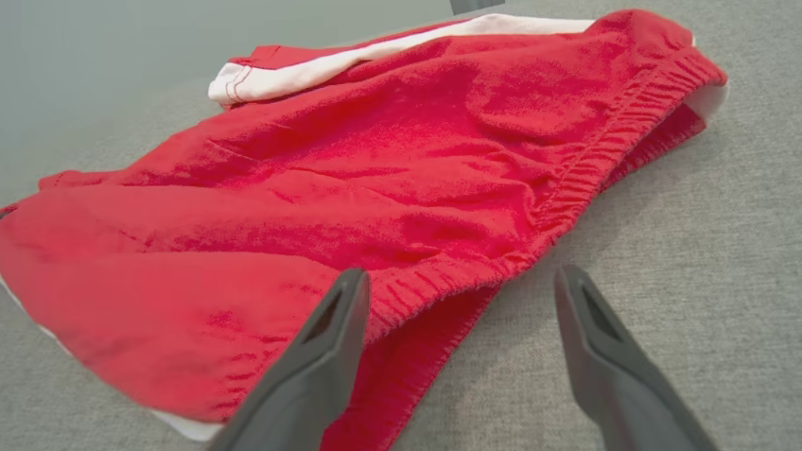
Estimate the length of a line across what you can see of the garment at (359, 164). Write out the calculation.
Real size ≈ 24.4 cm
Opposite edges: (131, 399), (505, 14)
Size in pixels = √((505 − 131)² + (399 − 14)²) = 537 px
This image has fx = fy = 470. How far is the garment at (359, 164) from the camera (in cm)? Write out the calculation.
Depth = focal length × real size / size in pixels = 470 × 24.4 / 537 = 21.4 cm
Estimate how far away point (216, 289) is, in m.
0.17
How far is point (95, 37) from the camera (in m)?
0.71
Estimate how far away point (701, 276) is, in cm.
14.7
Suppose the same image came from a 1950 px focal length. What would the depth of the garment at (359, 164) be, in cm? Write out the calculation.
Depth = focal length × real size / size in pixels = 1950 × 24.4 / 537 = 88.6 cm
